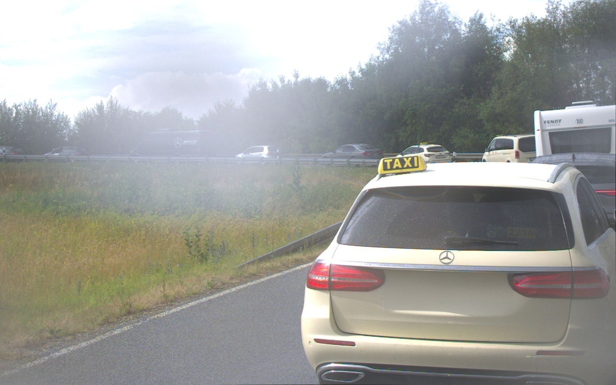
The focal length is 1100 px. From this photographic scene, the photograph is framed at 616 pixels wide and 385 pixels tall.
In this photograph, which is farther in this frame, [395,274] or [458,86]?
[458,86]

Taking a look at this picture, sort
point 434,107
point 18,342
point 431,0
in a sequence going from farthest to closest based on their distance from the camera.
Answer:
point 431,0 → point 434,107 → point 18,342

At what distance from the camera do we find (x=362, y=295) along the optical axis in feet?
19.0

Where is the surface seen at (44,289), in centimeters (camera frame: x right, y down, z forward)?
(-343, 132, 1443)

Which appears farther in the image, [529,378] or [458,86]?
[458,86]

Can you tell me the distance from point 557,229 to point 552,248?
389mm

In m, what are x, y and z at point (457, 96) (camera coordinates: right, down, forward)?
(10.12, -6.08, 73.20)

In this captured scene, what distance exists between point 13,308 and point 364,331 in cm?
720

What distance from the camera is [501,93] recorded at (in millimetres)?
76959

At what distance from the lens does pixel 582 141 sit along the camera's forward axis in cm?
3276

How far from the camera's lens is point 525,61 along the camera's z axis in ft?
237

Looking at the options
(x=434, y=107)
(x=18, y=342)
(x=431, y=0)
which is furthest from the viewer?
(x=431, y=0)

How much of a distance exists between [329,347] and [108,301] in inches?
267

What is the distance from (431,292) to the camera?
5.73 meters

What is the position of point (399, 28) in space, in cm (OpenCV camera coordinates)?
(673, -1139, 7873)

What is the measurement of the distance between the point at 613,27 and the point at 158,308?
64.2m

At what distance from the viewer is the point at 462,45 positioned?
251ft

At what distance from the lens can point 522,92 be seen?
6957 centimetres

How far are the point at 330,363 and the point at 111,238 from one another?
14306 mm

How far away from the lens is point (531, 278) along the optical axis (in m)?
5.53

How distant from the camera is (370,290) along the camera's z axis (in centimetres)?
579

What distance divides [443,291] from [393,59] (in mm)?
72450
